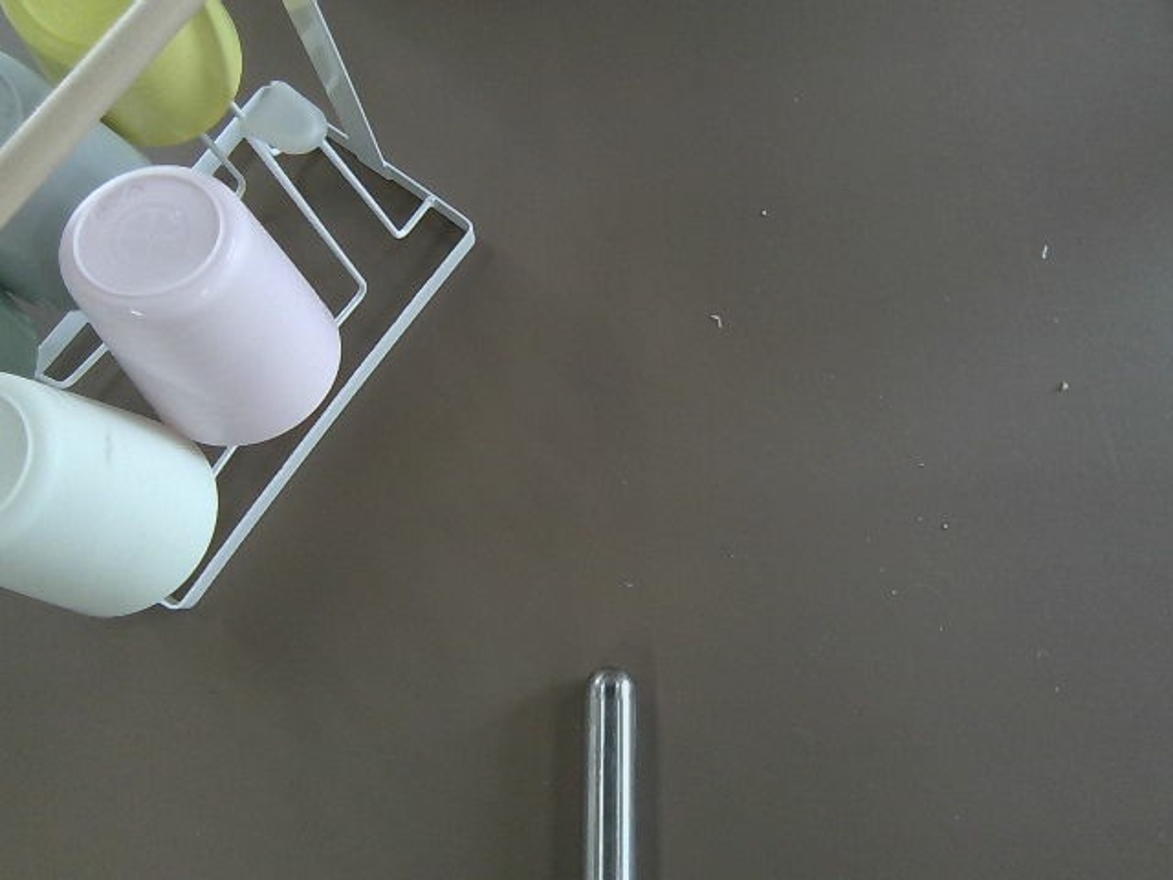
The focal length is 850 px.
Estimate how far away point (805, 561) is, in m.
0.41
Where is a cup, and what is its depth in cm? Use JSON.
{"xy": [197, 301], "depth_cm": 26.0}
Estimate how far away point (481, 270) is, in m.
0.43
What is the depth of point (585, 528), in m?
0.41
